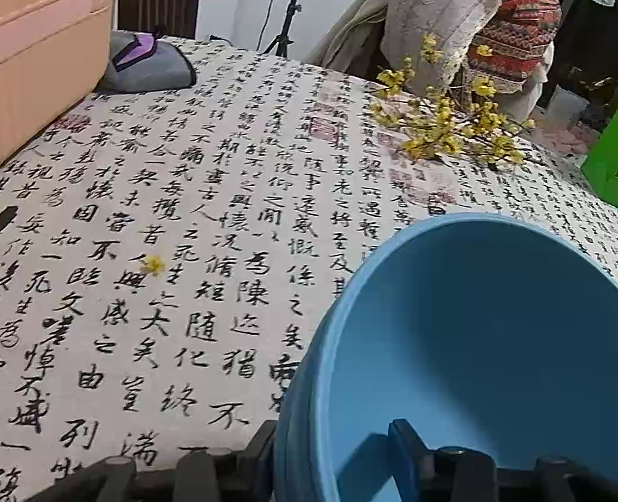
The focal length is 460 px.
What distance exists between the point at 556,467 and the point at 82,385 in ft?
0.82

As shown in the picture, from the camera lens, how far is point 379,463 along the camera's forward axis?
0.489ft

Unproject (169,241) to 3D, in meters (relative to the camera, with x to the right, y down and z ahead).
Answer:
(-0.107, -0.009, 0.347)

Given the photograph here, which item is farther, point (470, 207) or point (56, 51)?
point (470, 207)

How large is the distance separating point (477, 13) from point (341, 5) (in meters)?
0.90

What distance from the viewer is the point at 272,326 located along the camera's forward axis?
12.29 inches

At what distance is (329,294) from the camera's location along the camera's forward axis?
0.35 meters

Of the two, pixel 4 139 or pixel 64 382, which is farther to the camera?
pixel 4 139

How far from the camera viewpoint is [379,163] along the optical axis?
1.719 ft

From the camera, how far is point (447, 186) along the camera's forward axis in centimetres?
52.9

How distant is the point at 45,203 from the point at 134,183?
8.2 centimetres

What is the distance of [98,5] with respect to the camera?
407 mm

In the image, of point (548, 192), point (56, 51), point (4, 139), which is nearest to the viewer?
point (4, 139)

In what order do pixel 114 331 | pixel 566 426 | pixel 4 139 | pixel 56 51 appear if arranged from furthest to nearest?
pixel 56 51, pixel 4 139, pixel 114 331, pixel 566 426

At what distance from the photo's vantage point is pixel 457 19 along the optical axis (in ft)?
3.17

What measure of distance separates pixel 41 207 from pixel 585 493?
0.40 m

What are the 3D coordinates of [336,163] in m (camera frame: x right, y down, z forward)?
(0.028, -0.094, 0.495)

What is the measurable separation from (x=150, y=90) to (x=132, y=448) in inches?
17.48

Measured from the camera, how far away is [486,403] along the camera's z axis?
177 mm

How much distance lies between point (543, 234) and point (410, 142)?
1.332 feet

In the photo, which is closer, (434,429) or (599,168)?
(434,429)

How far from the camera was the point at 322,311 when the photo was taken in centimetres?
33.4

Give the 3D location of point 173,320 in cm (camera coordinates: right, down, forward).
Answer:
(-9.0, 4.4, 29.5)
